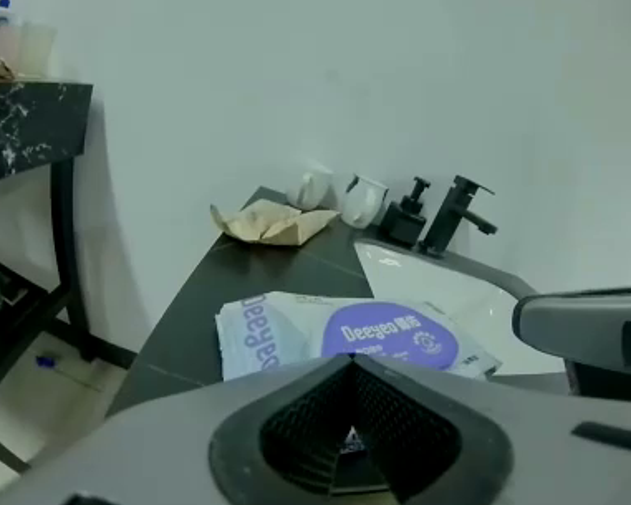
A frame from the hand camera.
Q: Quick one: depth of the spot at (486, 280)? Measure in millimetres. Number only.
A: 518
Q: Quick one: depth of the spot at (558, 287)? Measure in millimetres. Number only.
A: 675
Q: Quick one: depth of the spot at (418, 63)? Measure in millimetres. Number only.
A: 388
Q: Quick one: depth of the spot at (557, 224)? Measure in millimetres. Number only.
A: 555
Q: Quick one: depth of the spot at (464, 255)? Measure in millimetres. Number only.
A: 596
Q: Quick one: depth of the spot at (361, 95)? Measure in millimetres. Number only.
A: 420
